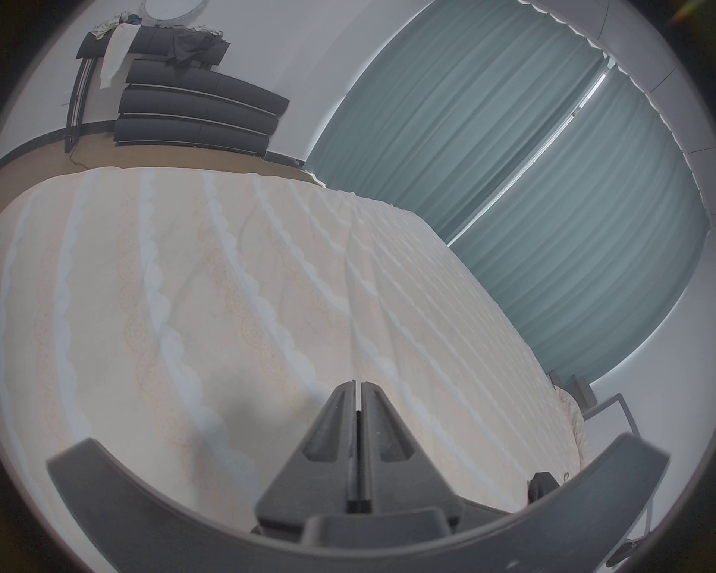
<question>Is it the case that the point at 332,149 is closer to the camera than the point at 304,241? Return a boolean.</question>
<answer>False</answer>
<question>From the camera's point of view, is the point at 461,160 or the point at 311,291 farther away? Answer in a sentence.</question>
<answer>Between the point at 311,291 and the point at 461,160, the one lying at greater depth is the point at 461,160.</answer>
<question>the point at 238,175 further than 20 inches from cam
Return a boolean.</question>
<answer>False</answer>
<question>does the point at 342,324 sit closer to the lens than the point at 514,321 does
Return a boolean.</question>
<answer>True</answer>
